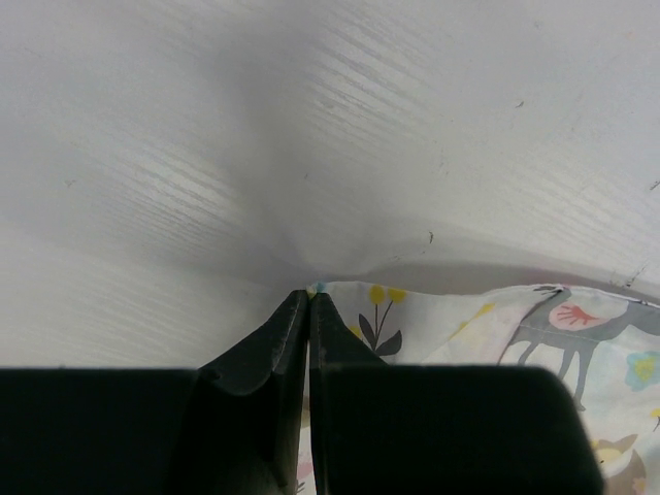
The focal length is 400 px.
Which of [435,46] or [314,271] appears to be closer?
[435,46]

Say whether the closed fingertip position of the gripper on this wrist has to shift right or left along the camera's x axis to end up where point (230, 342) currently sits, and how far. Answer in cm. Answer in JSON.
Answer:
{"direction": "left", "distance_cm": 3.2}

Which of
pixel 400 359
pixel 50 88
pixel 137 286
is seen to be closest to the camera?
pixel 50 88

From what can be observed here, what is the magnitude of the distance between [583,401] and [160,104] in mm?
227

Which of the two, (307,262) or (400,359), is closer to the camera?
(307,262)

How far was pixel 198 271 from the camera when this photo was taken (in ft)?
0.477

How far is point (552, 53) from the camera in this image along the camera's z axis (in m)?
0.129

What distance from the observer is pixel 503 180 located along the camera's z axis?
14.5 centimetres

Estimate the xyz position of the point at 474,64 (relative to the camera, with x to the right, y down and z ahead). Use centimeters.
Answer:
(4.8, -6.0, 12.7)

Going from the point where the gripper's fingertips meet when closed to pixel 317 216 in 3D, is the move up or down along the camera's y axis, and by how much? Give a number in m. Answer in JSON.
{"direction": "up", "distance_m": 0.030}

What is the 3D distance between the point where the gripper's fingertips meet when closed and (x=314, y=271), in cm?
1.0

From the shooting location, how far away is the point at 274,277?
5.90 inches

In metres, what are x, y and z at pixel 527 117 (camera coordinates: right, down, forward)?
(0.069, -0.047, 0.136)

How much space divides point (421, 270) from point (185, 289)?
0.293ft

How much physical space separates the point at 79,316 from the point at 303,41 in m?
0.124

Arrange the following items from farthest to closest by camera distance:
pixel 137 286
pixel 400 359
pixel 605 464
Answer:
pixel 605 464 > pixel 400 359 > pixel 137 286

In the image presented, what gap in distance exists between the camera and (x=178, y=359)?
0.160 meters

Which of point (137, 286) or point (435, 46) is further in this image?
point (137, 286)

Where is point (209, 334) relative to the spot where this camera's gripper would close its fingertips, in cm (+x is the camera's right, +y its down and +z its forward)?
(-4.0, 1.5, 0.7)

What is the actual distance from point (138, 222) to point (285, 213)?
49 millimetres

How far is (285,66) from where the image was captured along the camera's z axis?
121mm

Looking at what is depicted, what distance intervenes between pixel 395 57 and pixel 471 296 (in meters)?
0.095

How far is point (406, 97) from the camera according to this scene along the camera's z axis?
0.423ft

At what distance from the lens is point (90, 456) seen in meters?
0.030

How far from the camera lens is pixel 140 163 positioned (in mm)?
128

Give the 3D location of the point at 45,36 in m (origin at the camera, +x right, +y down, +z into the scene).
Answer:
(-0.078, -0.061, 0.111)

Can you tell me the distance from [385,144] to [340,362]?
8.0cm
